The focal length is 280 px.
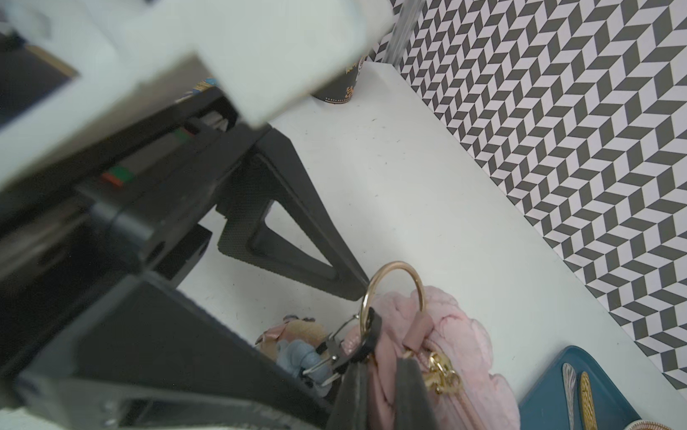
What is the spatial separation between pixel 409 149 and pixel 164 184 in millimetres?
487

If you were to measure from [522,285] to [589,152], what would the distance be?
0.219m

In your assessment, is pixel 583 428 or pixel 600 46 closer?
pixel 583 428

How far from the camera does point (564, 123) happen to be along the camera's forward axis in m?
0.435

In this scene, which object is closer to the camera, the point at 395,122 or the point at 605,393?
the point at 605,393

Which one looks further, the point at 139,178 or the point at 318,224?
the point at 318,224

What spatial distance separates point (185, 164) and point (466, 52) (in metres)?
0.610

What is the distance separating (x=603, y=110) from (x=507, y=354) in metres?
0.358

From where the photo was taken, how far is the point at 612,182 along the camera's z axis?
0.399 m

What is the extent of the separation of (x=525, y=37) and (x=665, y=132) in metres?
0.237

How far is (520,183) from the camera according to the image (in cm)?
50.6

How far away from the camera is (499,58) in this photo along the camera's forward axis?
0.493 meters

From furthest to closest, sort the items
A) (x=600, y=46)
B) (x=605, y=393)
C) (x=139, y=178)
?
(x=600, y=46) > (x=605, y=393) > (x=139, y=178)

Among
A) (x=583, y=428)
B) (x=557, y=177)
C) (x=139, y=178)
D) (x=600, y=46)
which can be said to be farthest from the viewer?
(x=557, y=177)

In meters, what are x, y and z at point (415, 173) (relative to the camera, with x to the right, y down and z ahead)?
(0.126, -0.067, 0.481)

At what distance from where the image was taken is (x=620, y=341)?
413 mm

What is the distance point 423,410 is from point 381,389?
0.019m

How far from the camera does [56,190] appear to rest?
6.3 centimetres

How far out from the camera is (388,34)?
25.40 inches

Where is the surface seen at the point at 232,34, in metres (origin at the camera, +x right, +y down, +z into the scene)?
(-0.017, -0.026, 0.043)

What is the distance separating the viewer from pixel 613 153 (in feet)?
1.289

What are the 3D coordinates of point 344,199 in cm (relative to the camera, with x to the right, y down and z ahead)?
(0.3, -2.0, 38.4)

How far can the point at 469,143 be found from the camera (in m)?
0.575
